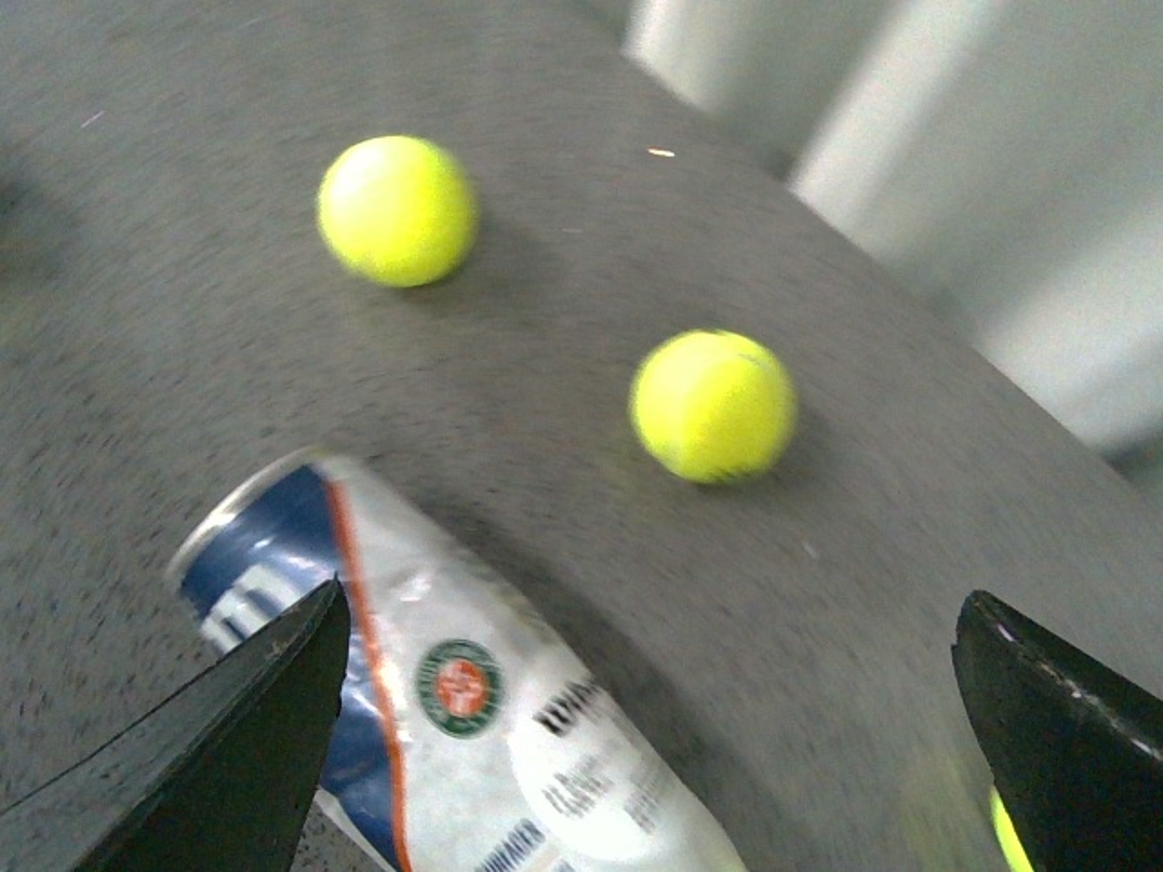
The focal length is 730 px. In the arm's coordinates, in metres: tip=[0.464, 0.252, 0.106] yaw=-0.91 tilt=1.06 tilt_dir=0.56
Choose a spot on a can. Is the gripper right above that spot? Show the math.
Can: at (457, 711)
Going straight down, the gripper lands at: (526, 741)
Gap right in the picture ~ -0.019 m
Gap up in the picture ~ 0.008 m
Picture right, in the arm's axes = (cos(yaw), sin(yaw)) = (cos(-0.91), sin(-0.91)) = (0.614, -0.790)
Picture up, in the arm's axes = (-sin(yaw), cos(yaw)) = (0.790, 0.614)
Move = gap right * picture right + gap up * picture up = -0.019 * (0.614, -0.790) + 0.008 * (0.790, 0.614) = (-0.005, 0.020) m
New position = tip + move = (0.464, 0.252) + (-0.005, 0.020) = (0.459, 0.272) m
Distance to move = sqrt((-0.005)**2 + 0.020**2) = 0.021 m
Lined up (within 0.02 m)? 0.021 >= 0.02, so no
